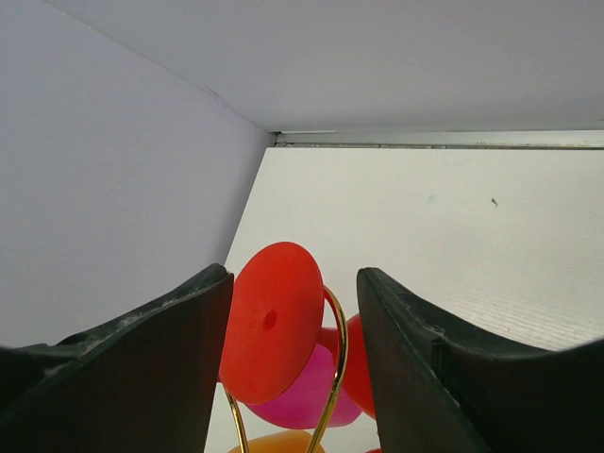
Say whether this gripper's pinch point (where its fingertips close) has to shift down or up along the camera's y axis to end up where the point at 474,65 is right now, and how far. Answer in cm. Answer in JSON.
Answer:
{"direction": "up", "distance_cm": 18.7}

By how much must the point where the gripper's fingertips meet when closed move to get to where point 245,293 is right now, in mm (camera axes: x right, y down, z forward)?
(-25, 17, 39)

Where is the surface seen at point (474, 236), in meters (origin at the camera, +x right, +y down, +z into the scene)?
(0.220, 0.016, 0.465)

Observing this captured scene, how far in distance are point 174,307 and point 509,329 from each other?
420mm

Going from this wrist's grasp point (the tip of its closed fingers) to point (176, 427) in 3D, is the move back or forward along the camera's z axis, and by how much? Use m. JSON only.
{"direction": "back", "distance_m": 0.066}

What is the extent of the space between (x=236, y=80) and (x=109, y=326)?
62.7 centimetres

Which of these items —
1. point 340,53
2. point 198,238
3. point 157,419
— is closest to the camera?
point 157,419

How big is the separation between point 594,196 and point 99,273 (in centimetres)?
75.9

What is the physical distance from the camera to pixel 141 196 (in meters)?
0.713

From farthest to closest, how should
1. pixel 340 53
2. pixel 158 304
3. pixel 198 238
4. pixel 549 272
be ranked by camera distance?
pixel 198 238 > pixel 340 53 > pixel 549 272 > pixel 158 304

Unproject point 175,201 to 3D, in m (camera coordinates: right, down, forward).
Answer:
(-0.256, -0.045, 0.761)

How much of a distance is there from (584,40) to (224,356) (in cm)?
37.6

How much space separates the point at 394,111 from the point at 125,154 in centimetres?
48.3

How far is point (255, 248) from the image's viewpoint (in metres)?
0.769

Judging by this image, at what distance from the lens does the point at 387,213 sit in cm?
56.8

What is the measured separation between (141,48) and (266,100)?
231mm

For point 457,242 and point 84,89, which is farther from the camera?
point 84,89

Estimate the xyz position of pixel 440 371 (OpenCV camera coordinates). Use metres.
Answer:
(0.026, 0.027, 0.067)

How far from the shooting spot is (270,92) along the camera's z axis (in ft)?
2.110

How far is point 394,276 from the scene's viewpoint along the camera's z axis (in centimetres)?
52.5

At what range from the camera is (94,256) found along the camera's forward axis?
67.7 centimetres

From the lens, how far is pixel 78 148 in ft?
2.054

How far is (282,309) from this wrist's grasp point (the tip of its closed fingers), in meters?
0.027

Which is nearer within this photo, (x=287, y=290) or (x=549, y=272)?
(x=287, y=290)

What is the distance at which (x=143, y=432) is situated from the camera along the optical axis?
7.1 centimetres

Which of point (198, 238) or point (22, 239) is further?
point (198, 238)

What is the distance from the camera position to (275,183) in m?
0.793
